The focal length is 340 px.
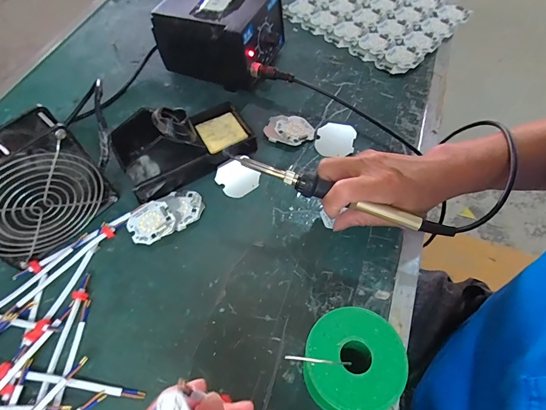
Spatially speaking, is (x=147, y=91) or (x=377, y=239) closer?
(x=377, y=239)

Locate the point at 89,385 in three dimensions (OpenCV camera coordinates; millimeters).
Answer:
(-156, 153, 286)

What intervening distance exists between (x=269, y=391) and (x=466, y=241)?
3.668ft

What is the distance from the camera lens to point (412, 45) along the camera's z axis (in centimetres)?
49.9

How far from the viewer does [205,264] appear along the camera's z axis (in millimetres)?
343

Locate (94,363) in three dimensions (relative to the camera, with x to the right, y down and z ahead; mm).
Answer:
(-157, 139, 296)

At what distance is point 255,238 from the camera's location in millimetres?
356

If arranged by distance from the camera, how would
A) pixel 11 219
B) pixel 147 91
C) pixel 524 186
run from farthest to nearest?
pixel 147 91 > pixel 524 186 > pixel 11 219

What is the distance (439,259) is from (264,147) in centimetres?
98.7

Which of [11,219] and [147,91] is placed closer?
[11,219]

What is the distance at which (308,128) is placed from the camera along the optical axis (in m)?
0.430

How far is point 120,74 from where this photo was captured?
1.641 ft

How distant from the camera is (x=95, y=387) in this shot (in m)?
0.286

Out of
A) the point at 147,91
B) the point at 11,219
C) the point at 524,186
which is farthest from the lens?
the point at 147,91

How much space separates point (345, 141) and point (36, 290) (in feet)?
1.210

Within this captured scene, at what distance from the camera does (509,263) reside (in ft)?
3.615

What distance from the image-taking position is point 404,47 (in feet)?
1.635

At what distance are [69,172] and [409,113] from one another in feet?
1.314

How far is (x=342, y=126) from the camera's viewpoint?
1.366ft

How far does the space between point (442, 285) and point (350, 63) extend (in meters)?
0.335

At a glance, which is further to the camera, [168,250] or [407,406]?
[407,406]

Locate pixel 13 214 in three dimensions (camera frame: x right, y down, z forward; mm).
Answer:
(-226, 8, 294)

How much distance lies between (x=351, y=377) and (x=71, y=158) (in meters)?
0.296
